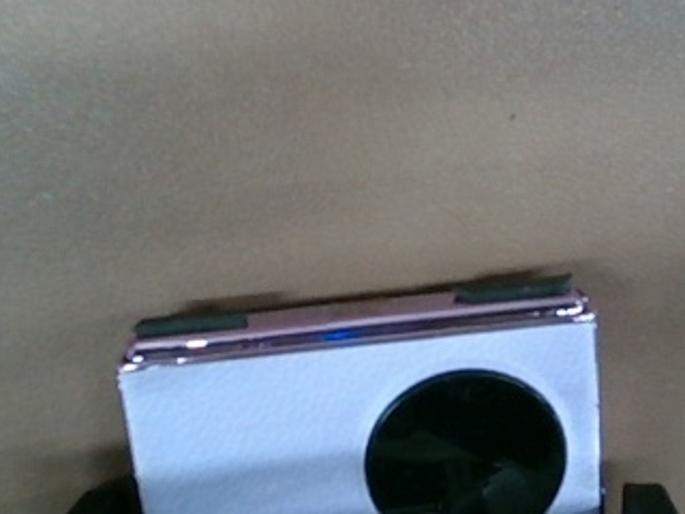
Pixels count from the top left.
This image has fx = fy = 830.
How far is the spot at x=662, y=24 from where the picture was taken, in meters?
About 0.127 meters.
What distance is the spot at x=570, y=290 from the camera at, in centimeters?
About 13.4 centimeters.
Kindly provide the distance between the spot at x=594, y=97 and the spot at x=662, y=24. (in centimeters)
About 1.6 centimeters.
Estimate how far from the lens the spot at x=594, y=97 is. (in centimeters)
About 13.1 centimeters.
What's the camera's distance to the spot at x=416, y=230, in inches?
About 5.4 inches.
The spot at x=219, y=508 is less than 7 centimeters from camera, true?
No.
